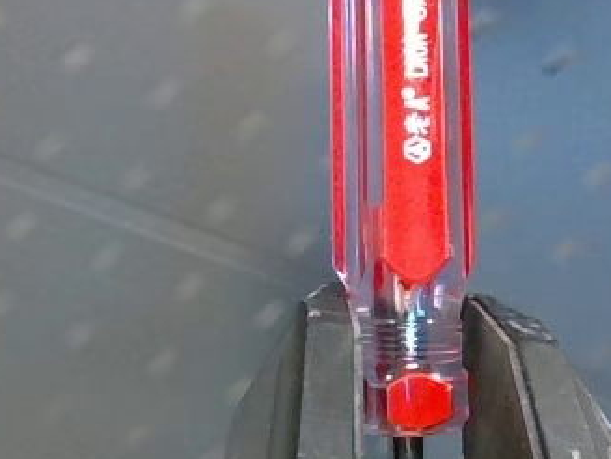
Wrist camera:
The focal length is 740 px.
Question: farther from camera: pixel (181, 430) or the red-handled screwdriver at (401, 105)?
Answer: pixel (181, 430)

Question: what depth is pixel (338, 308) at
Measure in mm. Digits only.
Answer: 109

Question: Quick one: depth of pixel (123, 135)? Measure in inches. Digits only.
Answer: 8.6

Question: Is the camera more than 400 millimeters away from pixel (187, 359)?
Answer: no

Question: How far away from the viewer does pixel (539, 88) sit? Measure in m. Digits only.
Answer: 0.221

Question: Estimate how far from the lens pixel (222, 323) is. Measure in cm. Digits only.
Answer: 21.9

